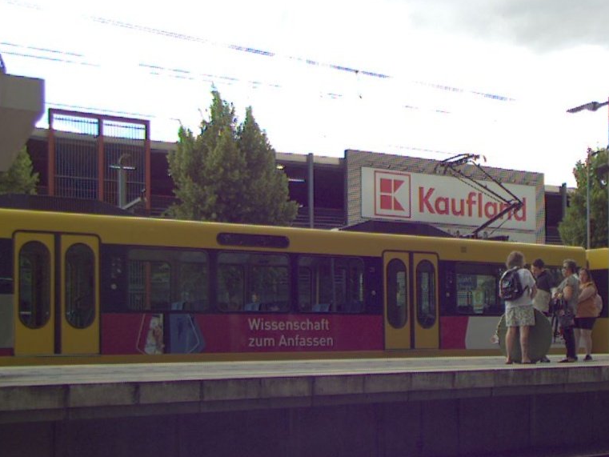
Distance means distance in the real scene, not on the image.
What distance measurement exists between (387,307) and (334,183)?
120 feet

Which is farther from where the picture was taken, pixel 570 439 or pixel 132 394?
pixel 570 439

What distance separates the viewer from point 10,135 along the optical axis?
8552 mm

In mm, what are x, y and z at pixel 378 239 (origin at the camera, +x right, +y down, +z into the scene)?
(1592, 229, 16657)

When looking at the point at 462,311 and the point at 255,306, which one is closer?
the point at 255,306

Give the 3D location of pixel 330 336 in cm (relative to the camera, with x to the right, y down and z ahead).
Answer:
(54, 212, 1591)

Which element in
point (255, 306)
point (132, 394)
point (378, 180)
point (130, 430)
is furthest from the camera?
point (378, 180)

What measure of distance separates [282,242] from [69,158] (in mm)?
32798

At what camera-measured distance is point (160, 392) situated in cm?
711

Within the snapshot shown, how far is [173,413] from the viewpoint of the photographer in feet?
25.6

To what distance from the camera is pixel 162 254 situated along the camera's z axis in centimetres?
1715

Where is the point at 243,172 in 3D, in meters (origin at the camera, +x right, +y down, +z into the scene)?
(-2.47, -2.20, 33.27)

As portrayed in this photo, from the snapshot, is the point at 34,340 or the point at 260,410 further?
the point at 34,340

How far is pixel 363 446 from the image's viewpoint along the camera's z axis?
29.1ft

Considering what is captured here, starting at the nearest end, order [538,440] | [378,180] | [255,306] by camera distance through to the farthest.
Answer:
[538,440] → [255,306] → [378,180]

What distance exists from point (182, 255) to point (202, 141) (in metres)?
16.2

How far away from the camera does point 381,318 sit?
53.9 feet

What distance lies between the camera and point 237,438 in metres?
8.11

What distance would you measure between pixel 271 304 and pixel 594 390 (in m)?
7.19

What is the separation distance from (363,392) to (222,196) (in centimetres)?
2584

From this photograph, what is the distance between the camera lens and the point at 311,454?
853cm

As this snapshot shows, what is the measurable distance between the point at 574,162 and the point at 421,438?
3937 centimetres

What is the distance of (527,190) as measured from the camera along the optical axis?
52.8 meters
